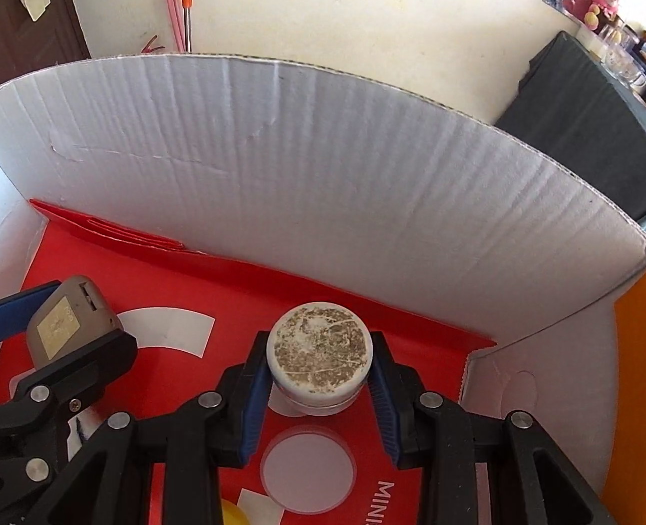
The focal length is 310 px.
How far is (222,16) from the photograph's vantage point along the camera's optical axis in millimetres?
777

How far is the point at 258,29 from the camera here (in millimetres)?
828

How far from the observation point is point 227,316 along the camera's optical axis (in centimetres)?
13.5

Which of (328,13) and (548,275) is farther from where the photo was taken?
(328,13)

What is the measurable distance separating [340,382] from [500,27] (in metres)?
1.075

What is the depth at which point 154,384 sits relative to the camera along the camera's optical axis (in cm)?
11.9

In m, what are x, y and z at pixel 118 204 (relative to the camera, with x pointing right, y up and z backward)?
(-0.086, 0.024, -0.108)

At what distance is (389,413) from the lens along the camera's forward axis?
0.250 ft

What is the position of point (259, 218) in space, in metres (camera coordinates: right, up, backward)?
(-0.020, 0.014, -0.094)

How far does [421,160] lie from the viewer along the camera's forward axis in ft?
0.195

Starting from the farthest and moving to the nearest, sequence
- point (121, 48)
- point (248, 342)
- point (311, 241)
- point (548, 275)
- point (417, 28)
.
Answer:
point (121, 48) → point (417, 28) → point (248, 342) → point (311, 241) → point (548, 275)

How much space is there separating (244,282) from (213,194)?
5.1cm

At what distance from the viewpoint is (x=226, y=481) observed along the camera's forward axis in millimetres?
105

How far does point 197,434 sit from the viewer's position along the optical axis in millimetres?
62

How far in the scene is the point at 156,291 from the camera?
136 millimetres

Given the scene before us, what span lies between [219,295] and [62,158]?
97mm

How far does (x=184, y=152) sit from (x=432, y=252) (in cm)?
7.5

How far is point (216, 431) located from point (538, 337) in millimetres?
111

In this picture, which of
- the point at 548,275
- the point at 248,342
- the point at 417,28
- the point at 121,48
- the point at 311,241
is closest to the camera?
the point at 548,275

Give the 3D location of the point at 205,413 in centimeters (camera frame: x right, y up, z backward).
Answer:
(-3.0, -3.9, -6.9)

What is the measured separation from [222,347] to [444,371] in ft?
0.339

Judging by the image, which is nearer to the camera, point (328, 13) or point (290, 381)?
point (290, 381)

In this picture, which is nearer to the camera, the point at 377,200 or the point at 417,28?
the point at 377,200
